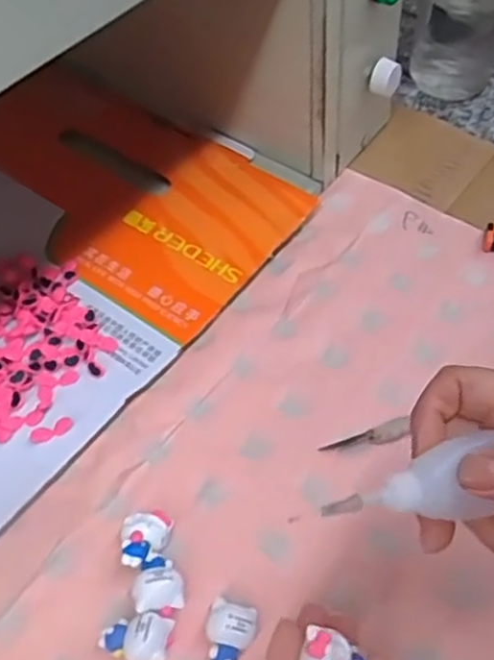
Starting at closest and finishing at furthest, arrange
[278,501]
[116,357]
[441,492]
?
1. [441,492]
2. [278,501]
3. [116,357]

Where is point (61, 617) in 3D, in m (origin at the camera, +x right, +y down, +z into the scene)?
(-0.096, 0.149, 0.366)

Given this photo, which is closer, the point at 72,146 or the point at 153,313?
the point at 153,313

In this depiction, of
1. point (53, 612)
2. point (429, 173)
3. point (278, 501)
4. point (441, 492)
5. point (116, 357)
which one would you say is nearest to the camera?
point (441, 492)

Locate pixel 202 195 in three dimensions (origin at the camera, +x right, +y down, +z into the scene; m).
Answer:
(-0.033, -0.102, 0.532)

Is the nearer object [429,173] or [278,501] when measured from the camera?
[278,501]

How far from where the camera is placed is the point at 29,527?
0.401 metres

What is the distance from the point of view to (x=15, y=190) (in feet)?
1.793

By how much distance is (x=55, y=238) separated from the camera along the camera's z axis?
534mm

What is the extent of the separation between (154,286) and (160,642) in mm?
231

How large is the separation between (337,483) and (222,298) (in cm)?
14.8

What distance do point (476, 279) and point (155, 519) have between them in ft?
0.894

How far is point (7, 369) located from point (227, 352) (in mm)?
137

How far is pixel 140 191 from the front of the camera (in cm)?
52.9

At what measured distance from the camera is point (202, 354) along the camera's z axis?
0.464 metres

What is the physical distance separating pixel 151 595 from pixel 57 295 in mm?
216

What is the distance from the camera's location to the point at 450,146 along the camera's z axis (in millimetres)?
572

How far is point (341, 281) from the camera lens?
495mm

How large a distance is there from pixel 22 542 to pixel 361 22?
0.399 metres

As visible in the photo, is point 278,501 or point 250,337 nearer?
point 278,501

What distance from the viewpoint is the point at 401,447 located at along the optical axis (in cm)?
41.1

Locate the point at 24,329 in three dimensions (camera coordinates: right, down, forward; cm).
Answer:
(-14.3, 0.0, 46.1)

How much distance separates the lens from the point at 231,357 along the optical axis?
459mm
